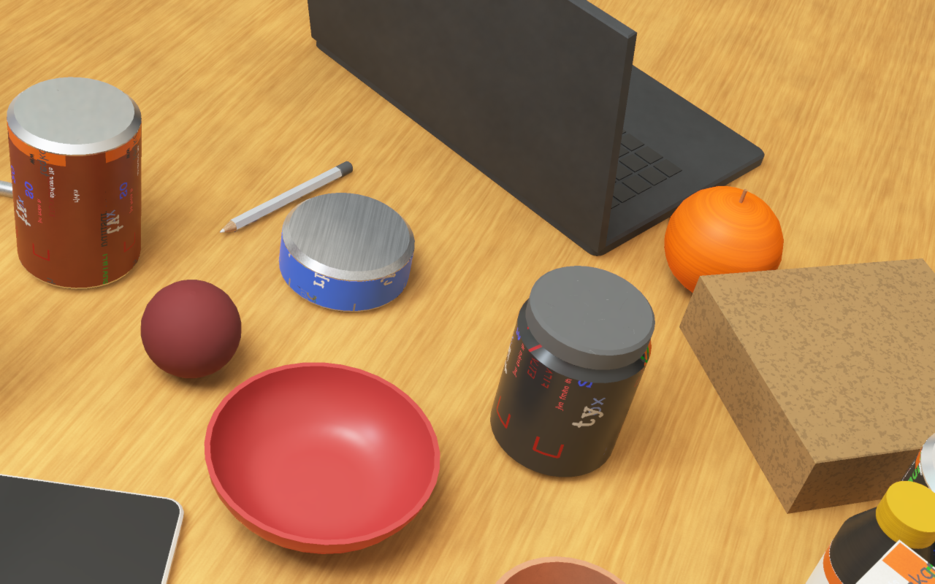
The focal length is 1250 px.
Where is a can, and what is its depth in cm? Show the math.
Position in the image: (345, 252)
Edges: (281, 243), (411, 261)
Size in the image = √((411 − 281)² + (261 − 243)²) = 131 px
Physical size ≈ 8.3 cm
Distance = focal length × physical size ÷ size in the image = 1250 × 8.3 ÷ 131 = 79.2 cm
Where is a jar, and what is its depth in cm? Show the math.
Position in the image: (572, 371)
Edges: (544, 474), (603, 269)
Size in the image = √((603 − 544)² + (474 − 269)²) = 213 px
Physical size ≈ 12.2 cm
Distance = focal length × physical size ÷ size in the image = 1250 × 12.2 ÷ 213 = 71.6 cm
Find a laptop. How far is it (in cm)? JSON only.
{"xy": [540, 106], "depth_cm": 82.4}
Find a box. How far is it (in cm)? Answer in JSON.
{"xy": [822, 372], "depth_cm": 76.1}
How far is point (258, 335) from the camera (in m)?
0.77
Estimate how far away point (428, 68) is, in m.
0.90
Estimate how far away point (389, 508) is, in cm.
67.7
